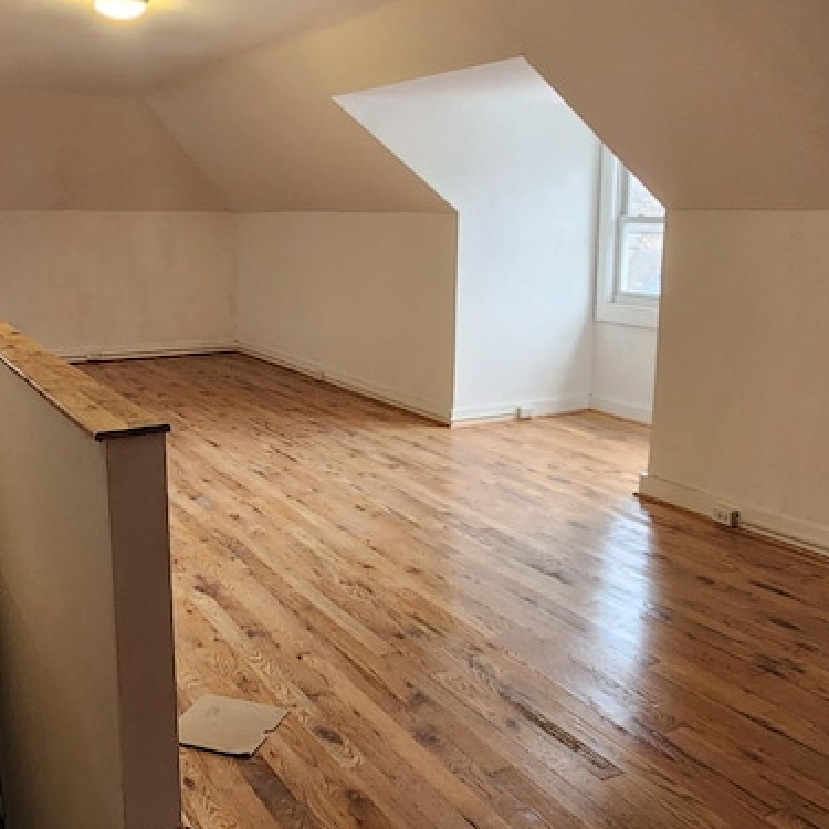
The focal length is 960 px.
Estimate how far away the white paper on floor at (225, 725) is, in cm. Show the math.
Opposite edges: (179, 716), (270, 735)
True span ≈ 24.4 cm
Span in the image = √((270 − 179)² + (735 − 716)²) = 93 px
Depth = focal length × true span / span in the image = 960 × 24.4 / 93 = 251.9 cm
